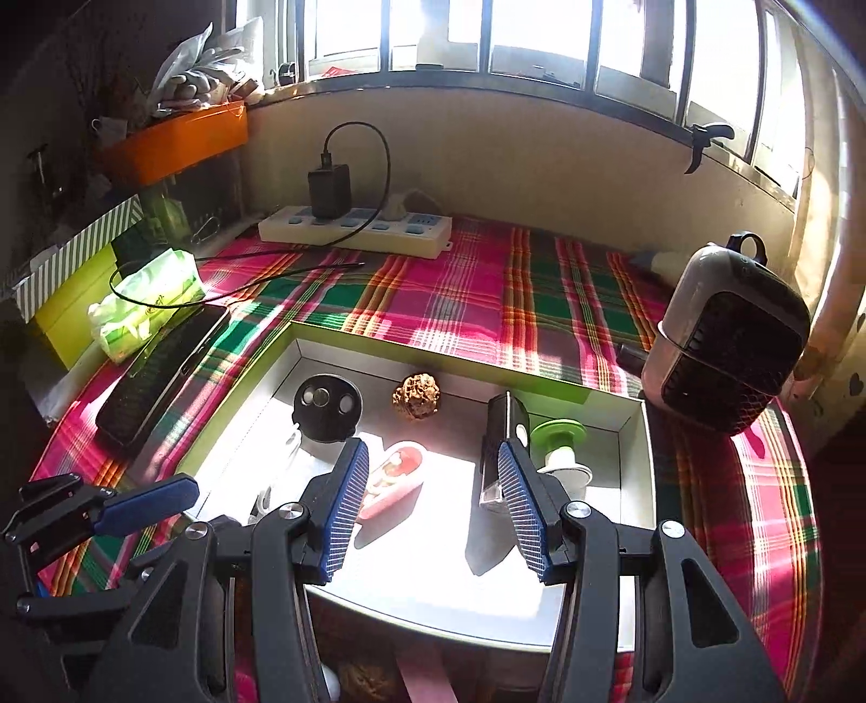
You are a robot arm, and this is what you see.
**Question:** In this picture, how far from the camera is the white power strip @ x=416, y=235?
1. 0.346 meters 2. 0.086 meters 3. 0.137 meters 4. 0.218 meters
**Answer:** 1.

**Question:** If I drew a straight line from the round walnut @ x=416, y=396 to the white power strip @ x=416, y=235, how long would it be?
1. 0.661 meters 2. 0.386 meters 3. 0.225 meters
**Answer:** 3.

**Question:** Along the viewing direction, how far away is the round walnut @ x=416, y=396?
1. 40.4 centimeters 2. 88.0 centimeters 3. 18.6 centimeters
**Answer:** 3.

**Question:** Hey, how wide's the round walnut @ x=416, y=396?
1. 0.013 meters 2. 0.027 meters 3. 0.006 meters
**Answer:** 2.

